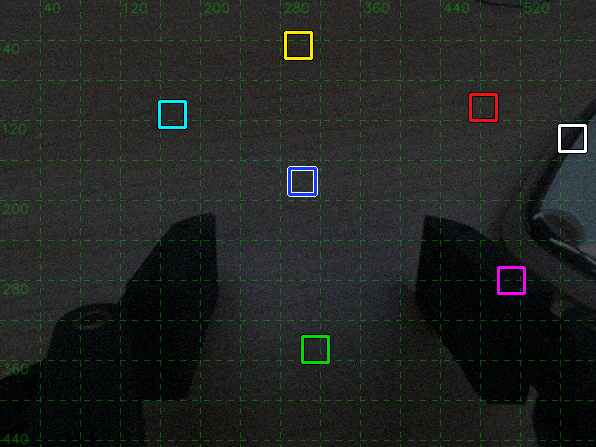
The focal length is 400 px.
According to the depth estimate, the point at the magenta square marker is 69mm from the camera.
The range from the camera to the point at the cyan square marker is 140mm.
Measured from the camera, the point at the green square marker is 102mm away.
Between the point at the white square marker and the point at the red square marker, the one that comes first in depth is the point at the white square marker.
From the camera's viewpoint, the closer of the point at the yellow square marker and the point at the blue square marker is the point at the blue square marker.
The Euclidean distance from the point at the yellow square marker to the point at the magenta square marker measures 127mm.
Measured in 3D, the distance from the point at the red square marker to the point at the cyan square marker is 111mm.
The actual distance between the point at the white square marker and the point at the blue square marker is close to 82mm.
